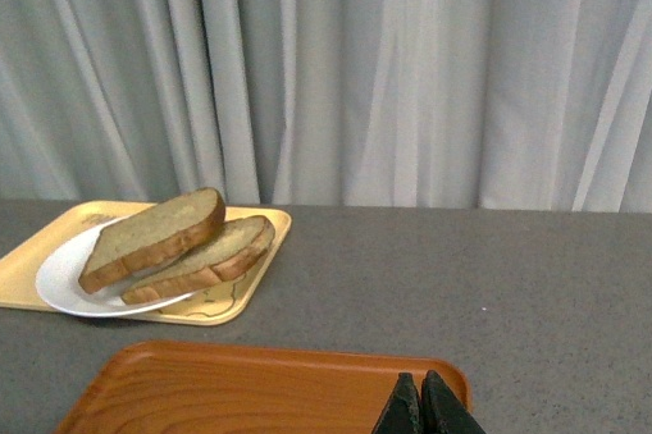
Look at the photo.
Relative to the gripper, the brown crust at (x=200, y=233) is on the left.
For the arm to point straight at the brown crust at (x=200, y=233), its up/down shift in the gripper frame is 14 cm down.
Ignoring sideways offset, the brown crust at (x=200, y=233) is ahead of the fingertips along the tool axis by 36 cm.
